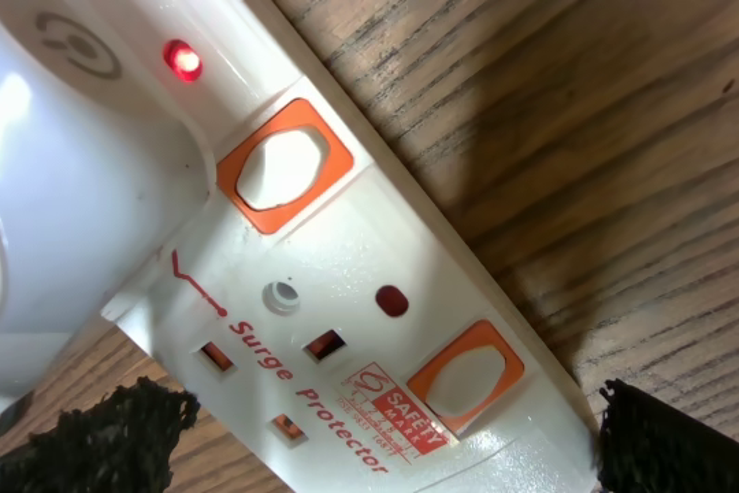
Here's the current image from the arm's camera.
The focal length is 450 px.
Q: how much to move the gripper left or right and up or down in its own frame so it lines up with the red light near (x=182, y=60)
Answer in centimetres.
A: Left by 3.4 cm, then up by 6.8 cm.
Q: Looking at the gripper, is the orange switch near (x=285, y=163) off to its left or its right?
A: Left.
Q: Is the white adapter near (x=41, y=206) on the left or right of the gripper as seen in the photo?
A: Left.
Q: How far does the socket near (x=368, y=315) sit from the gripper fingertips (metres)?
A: ~0.024 m.
